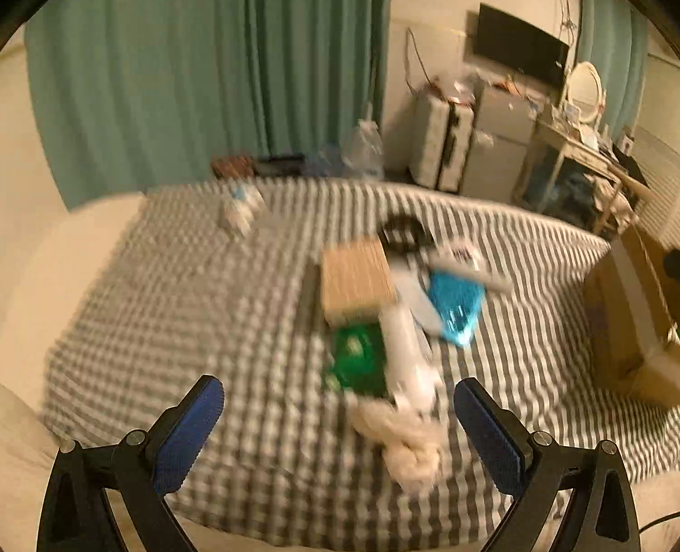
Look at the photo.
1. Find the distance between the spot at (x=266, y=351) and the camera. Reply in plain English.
From the viewpoint of this photo, the spot at (x=266, y=351) is 27.9 centimeters away.
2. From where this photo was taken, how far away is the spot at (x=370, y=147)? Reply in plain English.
The camera's distance to the spot at (x=370, y=147) comes out to 139.6 centimeters.
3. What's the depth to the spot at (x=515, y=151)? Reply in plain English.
The range from the camera to the spot at (x=515, y=151) is 138.4 centimeters.
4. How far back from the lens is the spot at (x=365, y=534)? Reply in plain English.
The spot at (x=365, y=534) is at a depth of 15.7 centimeters.
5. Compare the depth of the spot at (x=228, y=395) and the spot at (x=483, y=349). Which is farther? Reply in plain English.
Out of the spot at (x=228, y=395) and the spot at (x=483, y=349), the one further from the camera is the spot at (x=483, y=349).
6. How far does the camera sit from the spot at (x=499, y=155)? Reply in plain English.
The camera is separated from the spot at (x=499, y=155) by 141.9 centimeters.
